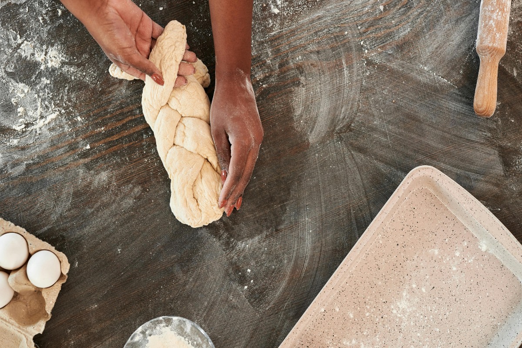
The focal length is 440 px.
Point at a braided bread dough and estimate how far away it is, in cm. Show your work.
Location: (182, 130)
Edge pixels: (165, 26), (201, 225)
Span in pixels = √((201 − 165)² + (225 − 26)²) = 202 px
Actual span ≈ 23.7 cm
Distance = focal length × actual span / span in pixels = 440 × 23.7 / 202 = 51.6 cm
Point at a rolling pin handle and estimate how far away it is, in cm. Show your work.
Location: (486, 87)
Edge pixels: (483, 117), (490, 56)
Span in pixels = √((490 − 483)² + (117 − 56)²) = 61 px
Actual span ≈ 7.4 cm
Distance = focal length × actual span / span in pixels = 440 × 7.4 / 61 = 53.4 cm
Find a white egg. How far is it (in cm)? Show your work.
Location: (44, 269)
Edge pixels: (41, 287), (46, 250)
Span in pixels = √((46 − 41)² + (287 − 250)²) = 37 px
Actual span ≈ 4.4 cm
Distance = focal length × actual span / span in pixels = 440 × 4.4 / 37 = 52.3 cm
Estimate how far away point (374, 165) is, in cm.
55.2
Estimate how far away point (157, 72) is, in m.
0.507
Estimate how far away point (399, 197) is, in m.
0.524
